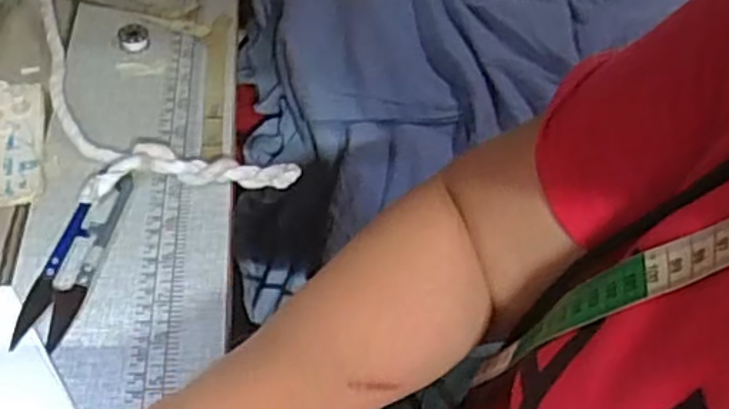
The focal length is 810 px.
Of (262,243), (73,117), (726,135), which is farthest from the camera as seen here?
(262,243)

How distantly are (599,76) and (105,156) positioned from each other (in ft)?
0.95

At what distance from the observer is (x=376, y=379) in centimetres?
34.8

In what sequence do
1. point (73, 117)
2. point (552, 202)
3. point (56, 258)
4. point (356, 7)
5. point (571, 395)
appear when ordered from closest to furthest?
point (571, 395) → point (552, 202) → point (56, 258) → point (73, 117) → point (356, 7)

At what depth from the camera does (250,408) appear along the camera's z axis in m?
0.31

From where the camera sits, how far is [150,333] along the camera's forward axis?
0.41 meters

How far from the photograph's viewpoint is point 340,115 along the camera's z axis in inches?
25.06

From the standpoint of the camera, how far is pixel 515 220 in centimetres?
37.1

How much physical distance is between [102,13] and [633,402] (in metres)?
0.46

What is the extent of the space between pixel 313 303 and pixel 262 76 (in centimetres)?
39.1

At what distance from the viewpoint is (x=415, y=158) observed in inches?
24.93

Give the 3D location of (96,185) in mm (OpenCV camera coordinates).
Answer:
(-151, -11, 454)

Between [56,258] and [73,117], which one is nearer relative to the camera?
[56,258]

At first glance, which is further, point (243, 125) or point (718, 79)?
point (243, 125)

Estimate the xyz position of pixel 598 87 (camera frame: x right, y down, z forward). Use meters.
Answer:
(0.097, -0.048, 0.339)

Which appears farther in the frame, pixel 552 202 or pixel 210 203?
pixel 210 203

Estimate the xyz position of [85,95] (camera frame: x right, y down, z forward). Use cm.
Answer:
(-17.8, -7.0, 51.5)

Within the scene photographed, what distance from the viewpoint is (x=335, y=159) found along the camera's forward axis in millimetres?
652

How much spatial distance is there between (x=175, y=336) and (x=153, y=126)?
15.8 centimetres

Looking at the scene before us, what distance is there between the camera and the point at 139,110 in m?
0.52

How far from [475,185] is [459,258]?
0.04 metres

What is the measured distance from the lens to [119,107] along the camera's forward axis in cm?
51.6

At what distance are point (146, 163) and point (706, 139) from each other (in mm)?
298
